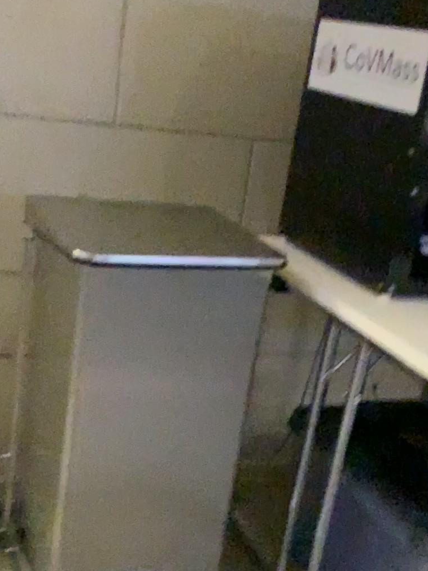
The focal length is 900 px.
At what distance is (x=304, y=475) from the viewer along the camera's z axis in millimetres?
1950

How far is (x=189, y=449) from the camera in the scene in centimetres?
168

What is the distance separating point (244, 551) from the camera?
6.91ft

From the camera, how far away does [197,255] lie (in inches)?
63.3

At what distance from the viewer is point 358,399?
6.92 feet

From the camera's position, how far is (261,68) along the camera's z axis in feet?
7.63

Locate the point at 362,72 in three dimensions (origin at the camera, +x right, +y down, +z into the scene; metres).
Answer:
(0.27, -0.39, 1.69)

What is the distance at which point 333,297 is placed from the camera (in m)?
1.62

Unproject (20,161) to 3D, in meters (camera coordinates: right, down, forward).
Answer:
(-0.46, -0.29, 2.16)

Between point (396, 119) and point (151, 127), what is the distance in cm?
81

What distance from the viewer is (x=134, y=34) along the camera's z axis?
85.5 inches

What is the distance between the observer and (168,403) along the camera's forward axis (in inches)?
63.3

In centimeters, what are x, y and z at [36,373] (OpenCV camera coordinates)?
(-39, 19, 195)

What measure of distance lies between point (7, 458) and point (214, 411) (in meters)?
0.72
